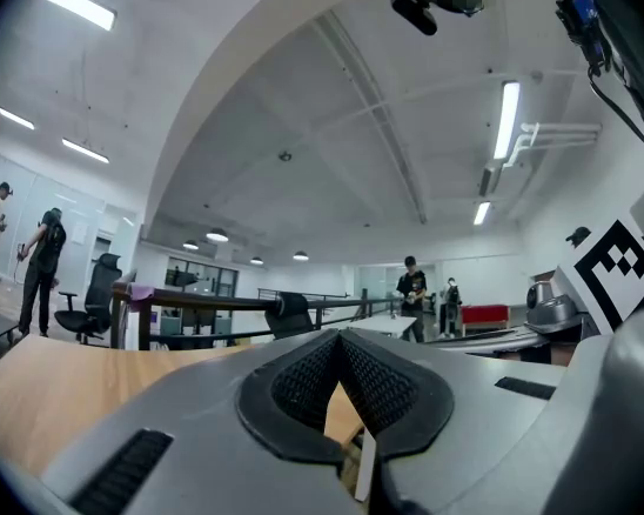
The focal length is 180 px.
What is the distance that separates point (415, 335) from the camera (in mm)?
2672

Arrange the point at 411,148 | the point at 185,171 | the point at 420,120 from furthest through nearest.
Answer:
1. the point at 185,171
2. the point at 411,148
3. the point at 420,120

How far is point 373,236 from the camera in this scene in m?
5.149

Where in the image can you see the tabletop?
(49, 385)

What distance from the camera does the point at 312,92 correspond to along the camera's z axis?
1.673m

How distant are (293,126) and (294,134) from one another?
150 mm

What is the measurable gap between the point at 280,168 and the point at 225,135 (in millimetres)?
1115

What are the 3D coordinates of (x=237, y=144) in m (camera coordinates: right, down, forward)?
(-1.432, -1.866, 2.479)

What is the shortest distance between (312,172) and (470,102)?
2.751 meters

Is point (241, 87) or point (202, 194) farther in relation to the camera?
point (202, 194)

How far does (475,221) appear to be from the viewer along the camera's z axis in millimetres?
3444

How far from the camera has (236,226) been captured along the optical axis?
525.6 centimetres

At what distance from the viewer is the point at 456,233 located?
4.216 metres

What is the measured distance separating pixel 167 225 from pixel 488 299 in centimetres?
966.2

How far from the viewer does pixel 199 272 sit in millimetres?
5434

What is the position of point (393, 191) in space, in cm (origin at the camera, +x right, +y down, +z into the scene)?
(154.6, -144.0, 351.0)

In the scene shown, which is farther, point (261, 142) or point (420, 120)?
point (261, 142)

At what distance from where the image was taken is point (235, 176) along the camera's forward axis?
3.238m
